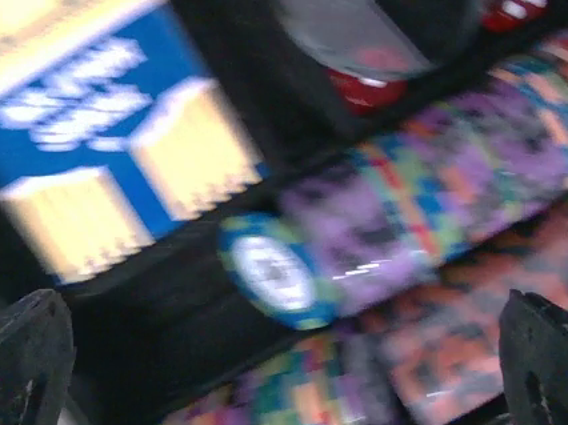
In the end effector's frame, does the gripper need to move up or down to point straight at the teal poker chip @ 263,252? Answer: down
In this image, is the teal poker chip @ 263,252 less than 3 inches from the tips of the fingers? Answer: yes
